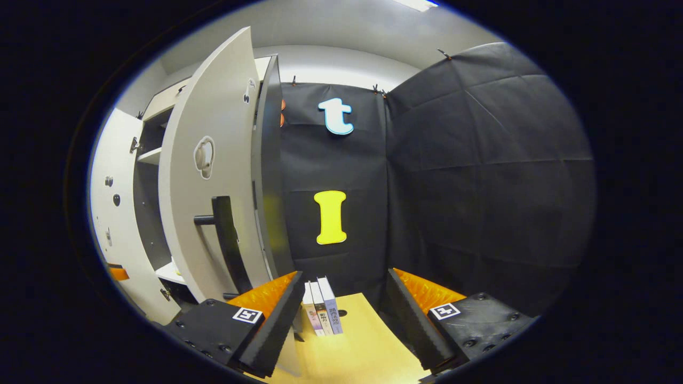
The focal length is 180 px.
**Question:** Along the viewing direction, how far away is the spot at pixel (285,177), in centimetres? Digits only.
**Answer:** 77.2

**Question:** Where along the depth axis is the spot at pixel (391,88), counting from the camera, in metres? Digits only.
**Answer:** 0.967

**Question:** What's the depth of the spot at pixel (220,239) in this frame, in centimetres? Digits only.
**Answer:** 10.9

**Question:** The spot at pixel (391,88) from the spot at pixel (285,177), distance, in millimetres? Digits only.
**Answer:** 1026

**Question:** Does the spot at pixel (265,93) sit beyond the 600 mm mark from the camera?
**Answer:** Nope

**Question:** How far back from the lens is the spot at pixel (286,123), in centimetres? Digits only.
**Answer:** 76.9

